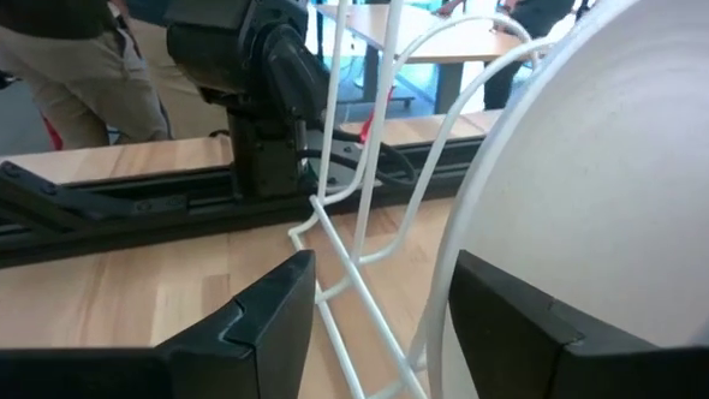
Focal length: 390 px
Give me the difference in range between the spot at x=339, y=179 and the spot at x=542, y=357, the first being farther. Round it. -> 25 cm.
Check whether the distance from the camera to the spot at x=445, y=154 is below 20 cm. -> No.
I want to know how far the spot at x=367, y=351 is from the camera. Round it. -> 20 cm.
Would the spot at x=111, y=287 be more than 20 cm from the camera in this shot? -> Yes.
Between the spot at x=234, y=254 and the spot at x=558, y=182, which is at greater depth? -> The spot at x=234, y=254.
Based on this photo, what's the distance between the spot at x=558, y=182 and the spot at x=234, y=254? Round it. -> 21 cm.
What is the true 3D distance from the spot at x=111, y=287 to the spot at x=339, y=179? Round it. -> 17 cm.
